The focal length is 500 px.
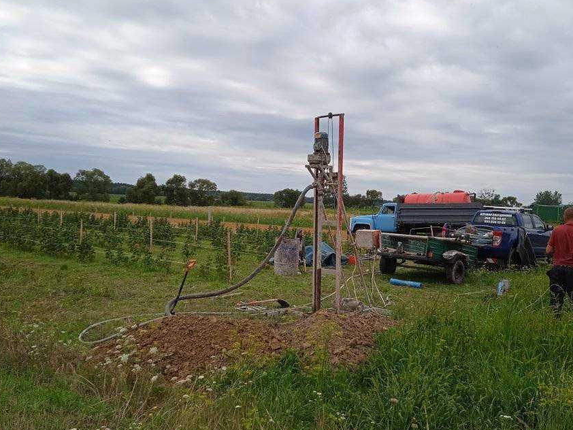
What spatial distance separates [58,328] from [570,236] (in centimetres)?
701

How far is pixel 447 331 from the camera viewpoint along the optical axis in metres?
5.23

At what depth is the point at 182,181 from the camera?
7063cm

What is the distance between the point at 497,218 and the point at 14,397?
39.3ft

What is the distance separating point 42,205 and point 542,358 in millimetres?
53200

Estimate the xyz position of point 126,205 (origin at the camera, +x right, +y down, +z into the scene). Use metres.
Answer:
(-16.63, -1.00, 52.83)

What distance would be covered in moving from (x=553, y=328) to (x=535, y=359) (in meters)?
0.83

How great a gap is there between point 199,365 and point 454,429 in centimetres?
262

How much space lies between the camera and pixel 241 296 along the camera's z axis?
10027 mm

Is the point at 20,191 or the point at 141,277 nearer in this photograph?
the point at 141,277

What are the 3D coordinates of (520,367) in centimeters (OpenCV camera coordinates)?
(221, 144, 457)

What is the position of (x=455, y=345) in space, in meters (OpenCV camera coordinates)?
(1.70, 1.31, 4.89)

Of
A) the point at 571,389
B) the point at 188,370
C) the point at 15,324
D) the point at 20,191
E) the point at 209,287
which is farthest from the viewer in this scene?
the point at 20,191

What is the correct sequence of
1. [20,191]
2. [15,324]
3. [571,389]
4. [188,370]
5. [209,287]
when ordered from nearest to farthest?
[571,389] < [188,370] < [15,324] < [209,287] < [20,191]

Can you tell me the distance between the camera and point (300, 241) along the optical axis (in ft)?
26.1

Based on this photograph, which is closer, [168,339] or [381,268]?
[168,339]

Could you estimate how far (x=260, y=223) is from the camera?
34096 millimetres

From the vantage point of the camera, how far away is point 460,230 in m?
12.4

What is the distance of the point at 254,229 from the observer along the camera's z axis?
24.0 metres

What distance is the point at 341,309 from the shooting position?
716 centimetres

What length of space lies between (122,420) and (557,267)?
5.70m

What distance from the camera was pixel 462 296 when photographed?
32.0 ft

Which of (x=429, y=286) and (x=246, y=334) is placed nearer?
(x=246, y=334)
